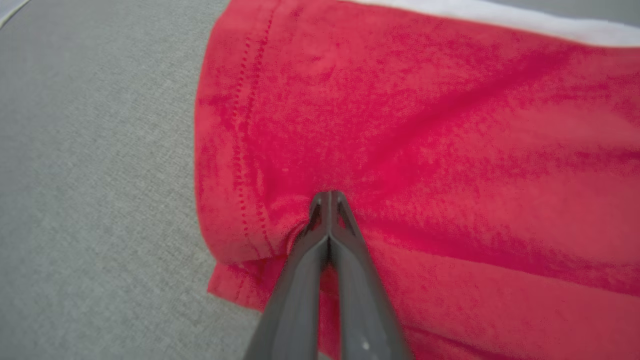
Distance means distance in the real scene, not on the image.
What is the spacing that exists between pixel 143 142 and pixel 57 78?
0.441 ft

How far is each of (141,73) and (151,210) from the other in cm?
11.3

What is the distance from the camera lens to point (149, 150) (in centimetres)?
14.4

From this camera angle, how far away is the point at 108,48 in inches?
7.82

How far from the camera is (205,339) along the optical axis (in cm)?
10.1

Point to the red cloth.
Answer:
(424, 125)

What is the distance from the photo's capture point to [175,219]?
12.3 cm

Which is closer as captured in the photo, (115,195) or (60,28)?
(115,195)

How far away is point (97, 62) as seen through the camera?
19.2 cm

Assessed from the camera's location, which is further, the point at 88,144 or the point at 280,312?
the point at 88,144

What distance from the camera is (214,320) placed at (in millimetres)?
103

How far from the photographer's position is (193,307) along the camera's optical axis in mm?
106

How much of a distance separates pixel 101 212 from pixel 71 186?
0.111 ft

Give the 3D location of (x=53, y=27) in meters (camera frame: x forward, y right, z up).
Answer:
(0.236, -0.275, 0.156)

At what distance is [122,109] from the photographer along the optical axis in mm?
162

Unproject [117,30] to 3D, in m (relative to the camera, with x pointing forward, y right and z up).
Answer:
(0.210, -0.178, 0.132)

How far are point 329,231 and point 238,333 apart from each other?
2.51 inches

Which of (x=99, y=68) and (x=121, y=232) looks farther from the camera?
(x=99, y=68)
